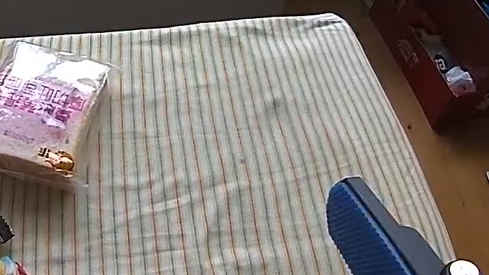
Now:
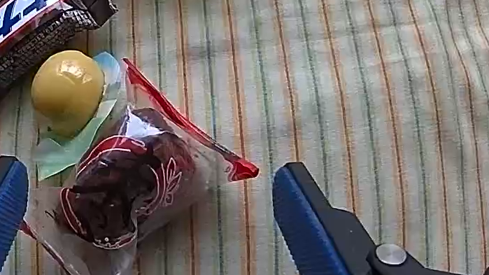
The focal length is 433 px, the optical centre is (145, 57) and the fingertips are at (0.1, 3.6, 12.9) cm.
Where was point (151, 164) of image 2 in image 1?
out of view
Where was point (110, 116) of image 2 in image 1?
out of view
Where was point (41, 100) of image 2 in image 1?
out of view
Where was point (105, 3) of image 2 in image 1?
[8, 230]
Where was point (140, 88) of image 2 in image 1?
out of view
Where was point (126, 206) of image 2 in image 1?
out of view
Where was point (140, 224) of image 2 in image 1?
out of view
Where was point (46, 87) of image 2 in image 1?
out of view
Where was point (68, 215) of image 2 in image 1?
out of view
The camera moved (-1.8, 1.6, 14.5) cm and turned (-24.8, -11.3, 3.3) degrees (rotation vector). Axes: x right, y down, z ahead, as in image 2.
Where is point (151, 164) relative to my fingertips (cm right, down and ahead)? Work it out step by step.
In image 1: out of view, so can't triangulate
Depth by eye ≈ 11.3 cm
Right of the camera = (x − centre x) × depth ÷ focal length = (151 − 145) × 11.3 ÷ 433 = 0.2 cm
Down from the camera = (y − centre y) × depth ÷ focal length = (164 − 57) × 11.3 ÷ 433 = 2.8 cm
From the fingertips = (right, down, depth) − fingertips = (0.2, 2.8, 11.3) − (0.1, 3.6, 12.9) = (0.1, -0.8, -1.6) cm
Would closing now pinch that exact spot? maybe
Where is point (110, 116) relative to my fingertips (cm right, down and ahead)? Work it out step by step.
In image 1: out of view, so can't triangulate
Depth by eye ≈ 13.2 cm
Right of the camera = (x − centre x) × depth ÷ focal length = (110 − 145) × 13.2 ÷ 433 = -1.1 cm
Down from the camera = (y − centre y) × depth ÷ focal length = (116 − 57) × 13.2 ÷ 433 = 1.8 cm
From the fingertips = (right, down, depth) − fingertips = (-1.1, 1.8, 13.2) − (0.1, 3.6, 12.9) = (-1.2, -1.8, 0.3) cm
Would closing now pinch that exact spot? maybe
